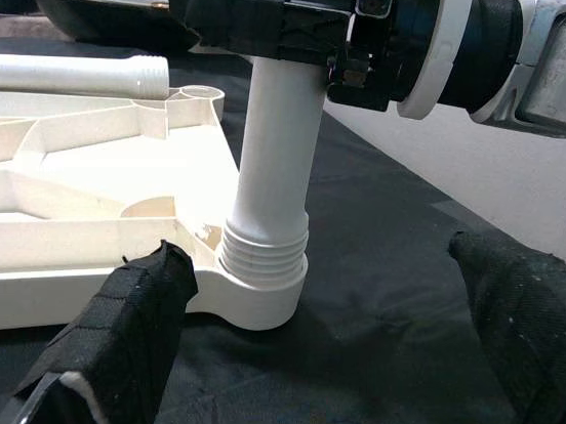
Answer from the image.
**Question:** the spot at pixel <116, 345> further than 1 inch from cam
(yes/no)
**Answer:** yes

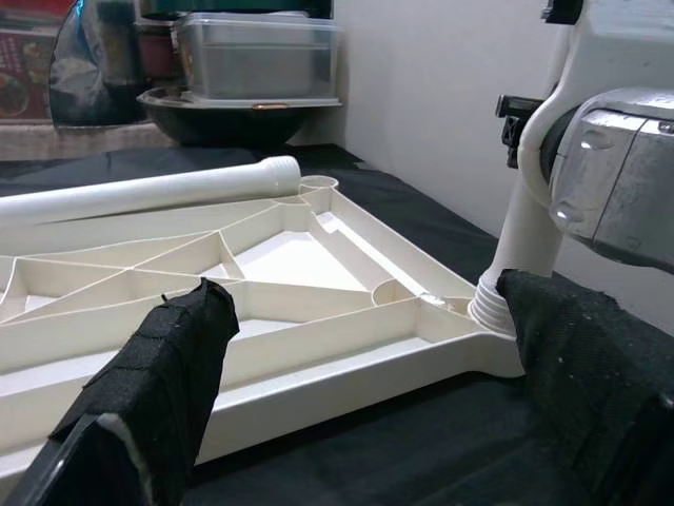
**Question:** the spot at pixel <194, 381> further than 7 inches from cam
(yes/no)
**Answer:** no

